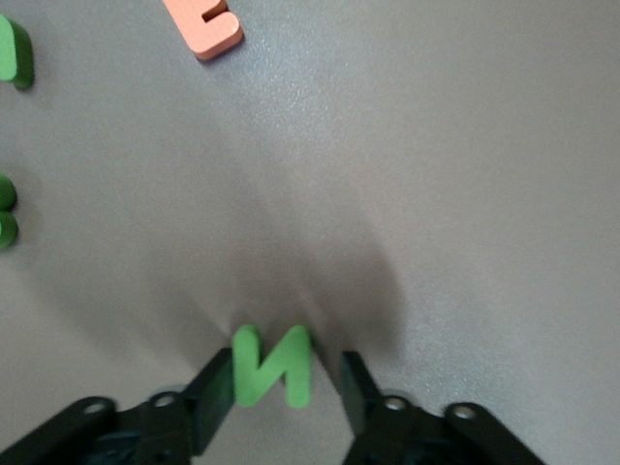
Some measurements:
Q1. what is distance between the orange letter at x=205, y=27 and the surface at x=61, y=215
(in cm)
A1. 9.1 cm.

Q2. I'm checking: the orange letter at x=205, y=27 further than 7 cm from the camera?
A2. Yes.

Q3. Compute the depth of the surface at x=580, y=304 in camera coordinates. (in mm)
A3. 147 mm.

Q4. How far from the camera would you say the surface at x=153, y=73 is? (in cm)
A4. 14.0 cm.

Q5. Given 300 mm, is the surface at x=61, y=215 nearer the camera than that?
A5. Yes.

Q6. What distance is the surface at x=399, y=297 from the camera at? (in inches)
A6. 5.8 in.

